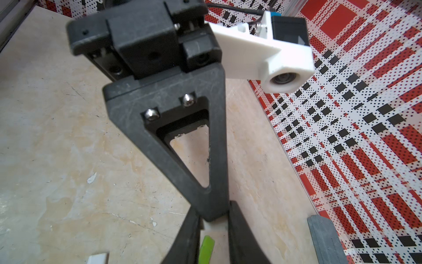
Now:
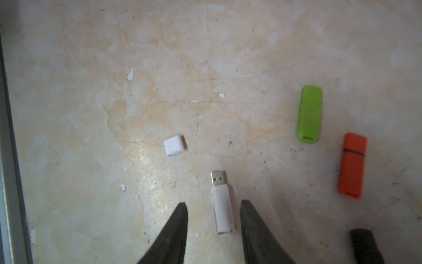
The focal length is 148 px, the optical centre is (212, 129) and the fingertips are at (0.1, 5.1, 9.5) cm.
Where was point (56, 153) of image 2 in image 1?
out of view
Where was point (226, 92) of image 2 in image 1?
[158, 222]
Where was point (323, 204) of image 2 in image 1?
out of view
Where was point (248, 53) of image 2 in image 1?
[183, 197]
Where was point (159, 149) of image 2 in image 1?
[80, 263]
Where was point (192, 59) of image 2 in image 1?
[146, 186]
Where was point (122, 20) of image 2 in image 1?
[109, 132]
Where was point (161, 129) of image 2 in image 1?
[92, 241]
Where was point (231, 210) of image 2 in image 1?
out of view
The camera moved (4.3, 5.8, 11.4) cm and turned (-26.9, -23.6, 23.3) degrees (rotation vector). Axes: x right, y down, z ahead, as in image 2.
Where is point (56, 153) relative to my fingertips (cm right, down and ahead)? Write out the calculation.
Match in image 1: out of view, so can't triangulate
Estimated depth ≈ 17.2 cm
Right of the camera ≈ -18.2 cm
Down from the camera ≈ 2.5 cm
From the fingertips = (right, down, depth) - fingertips = (-18.2, 2.5, 17.2) - (0.1, 5.1, 9.5) = (-18.3, -2.6, 7.7) cm
Would the fingertips close on that exact spot? no
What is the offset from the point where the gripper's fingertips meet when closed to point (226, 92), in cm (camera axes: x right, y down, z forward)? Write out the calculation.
Match in image 1: (158, 222)
Lens distortion: small, but non-square pixels can throw off triangulation
Estimated depth ≈ 17.3 cm
Right of the camera ≈ 1.7 cm
Down from the camera ≈ -4.1 cm
From the fingertips = (right, down, depth) - fingertips = (1.7, -4.1, 17.3) - (0.1, 5.1, 9.5) = (1.6, -9.2, 7.8) cm
Would the fingertips close on that exact spot? no
